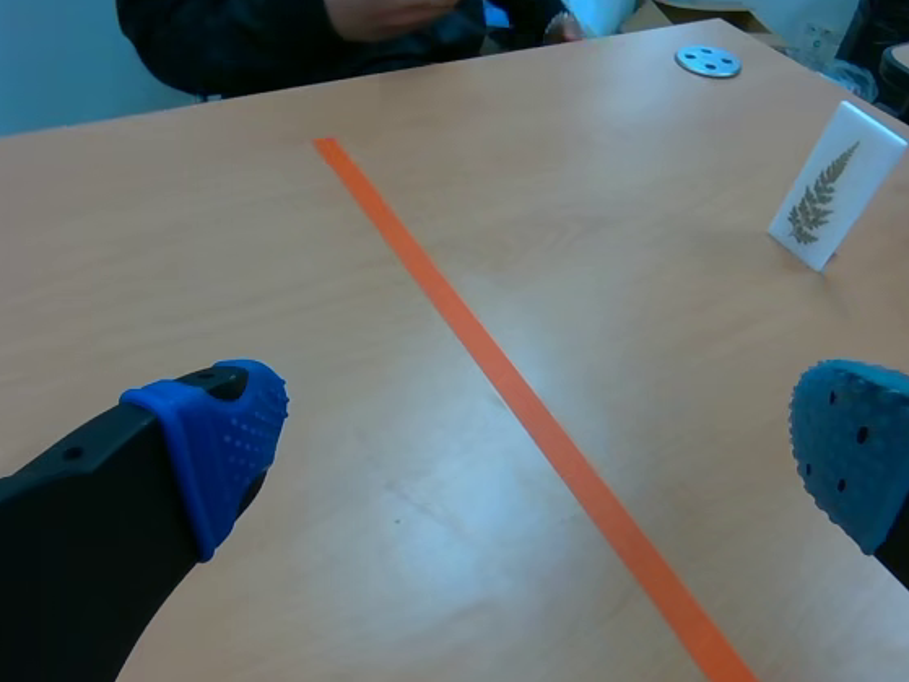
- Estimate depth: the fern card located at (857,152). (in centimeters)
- About 45 centimeters.
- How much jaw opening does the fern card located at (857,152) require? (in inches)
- About 2 inches.
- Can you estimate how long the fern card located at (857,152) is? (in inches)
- About 4 inches.
